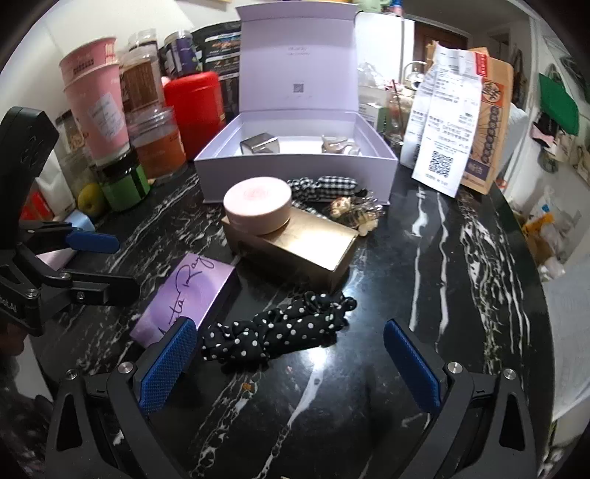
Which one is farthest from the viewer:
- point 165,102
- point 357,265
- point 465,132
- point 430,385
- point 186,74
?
point 186,74

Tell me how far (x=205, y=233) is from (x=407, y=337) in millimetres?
202

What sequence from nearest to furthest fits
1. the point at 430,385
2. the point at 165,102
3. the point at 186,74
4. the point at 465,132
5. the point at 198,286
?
the point at 430,385 → the point at 198,286 → the point at 465,132 → the point at 165,102 → the point at 186,74

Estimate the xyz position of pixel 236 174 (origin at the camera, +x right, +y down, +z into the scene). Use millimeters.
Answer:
(-58, -83, 231)

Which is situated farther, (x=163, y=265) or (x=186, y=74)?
(x=186, y=74)

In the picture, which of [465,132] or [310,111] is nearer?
[465,132]

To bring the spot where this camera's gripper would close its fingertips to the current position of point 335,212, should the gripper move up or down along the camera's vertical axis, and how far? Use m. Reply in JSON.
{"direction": "up", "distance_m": 0.071}

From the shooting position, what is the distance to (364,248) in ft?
0.659

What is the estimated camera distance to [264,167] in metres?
0.224

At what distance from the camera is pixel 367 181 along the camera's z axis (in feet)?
0.741

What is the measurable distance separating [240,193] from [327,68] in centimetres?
34.6

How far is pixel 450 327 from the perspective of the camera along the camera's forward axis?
0.140 meters

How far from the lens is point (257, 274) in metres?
0.185

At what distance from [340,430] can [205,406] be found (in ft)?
0.280

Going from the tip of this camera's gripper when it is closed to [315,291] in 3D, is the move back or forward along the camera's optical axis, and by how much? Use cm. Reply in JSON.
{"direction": "forward", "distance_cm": 3.6}

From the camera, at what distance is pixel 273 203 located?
150mm

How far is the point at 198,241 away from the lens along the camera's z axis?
21.5 centimetres

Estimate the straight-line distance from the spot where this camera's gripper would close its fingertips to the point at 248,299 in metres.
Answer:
0.052

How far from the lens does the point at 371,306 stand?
161mm

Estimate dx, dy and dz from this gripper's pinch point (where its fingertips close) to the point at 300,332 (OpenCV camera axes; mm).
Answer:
(5, 13, 3)

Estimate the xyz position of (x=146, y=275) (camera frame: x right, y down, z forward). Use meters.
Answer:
(-0.139, 0.023, 0.187)

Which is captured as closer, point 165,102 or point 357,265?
point 357,265

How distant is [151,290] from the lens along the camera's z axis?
17.5cm

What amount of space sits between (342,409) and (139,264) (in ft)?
0.724

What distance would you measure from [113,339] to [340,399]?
0.604ft

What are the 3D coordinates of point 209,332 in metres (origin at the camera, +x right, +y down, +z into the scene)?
(-0.048, 0.048, 0.123)

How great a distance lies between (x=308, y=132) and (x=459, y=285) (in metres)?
0.360
